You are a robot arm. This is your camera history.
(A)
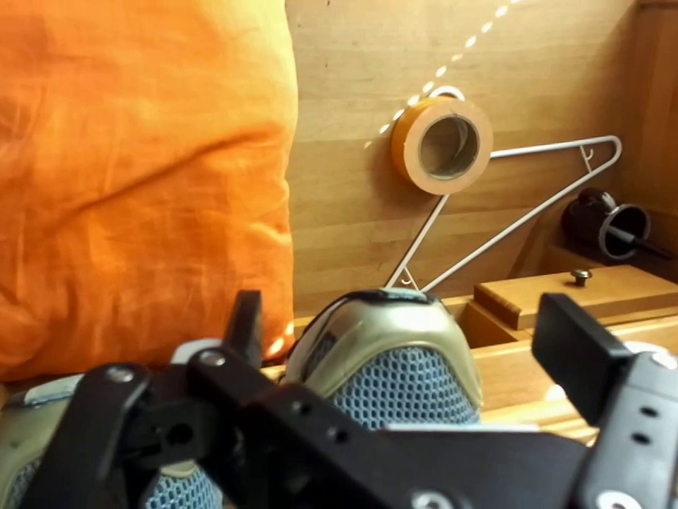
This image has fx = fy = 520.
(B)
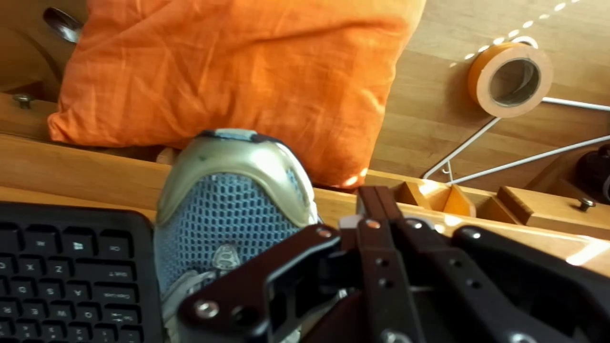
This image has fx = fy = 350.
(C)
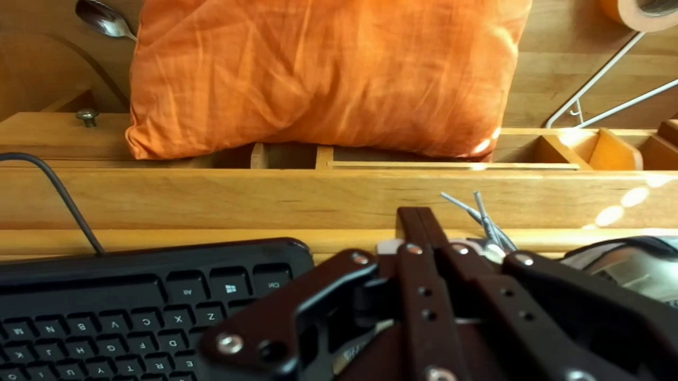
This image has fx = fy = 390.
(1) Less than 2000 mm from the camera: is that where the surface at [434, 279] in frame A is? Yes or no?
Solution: Yes.
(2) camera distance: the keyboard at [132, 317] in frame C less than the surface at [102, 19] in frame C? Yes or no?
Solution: Yes.
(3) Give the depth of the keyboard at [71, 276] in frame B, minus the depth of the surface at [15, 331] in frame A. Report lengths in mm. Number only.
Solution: -134
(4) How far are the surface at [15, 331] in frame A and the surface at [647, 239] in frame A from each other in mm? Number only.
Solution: 777
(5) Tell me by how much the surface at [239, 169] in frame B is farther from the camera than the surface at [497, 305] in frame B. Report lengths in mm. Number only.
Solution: 89
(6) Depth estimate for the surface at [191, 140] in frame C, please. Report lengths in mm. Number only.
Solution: 366
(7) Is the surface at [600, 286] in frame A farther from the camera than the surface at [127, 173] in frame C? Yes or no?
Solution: Yes.
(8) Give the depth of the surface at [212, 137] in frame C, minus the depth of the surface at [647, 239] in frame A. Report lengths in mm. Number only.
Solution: -389
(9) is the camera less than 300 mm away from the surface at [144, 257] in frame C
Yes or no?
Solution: Yes.
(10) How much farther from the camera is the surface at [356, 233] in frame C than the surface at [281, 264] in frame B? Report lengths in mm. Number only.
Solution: 143
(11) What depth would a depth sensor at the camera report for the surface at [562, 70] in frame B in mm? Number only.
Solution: 617
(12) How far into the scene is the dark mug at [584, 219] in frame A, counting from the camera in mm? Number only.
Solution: 743
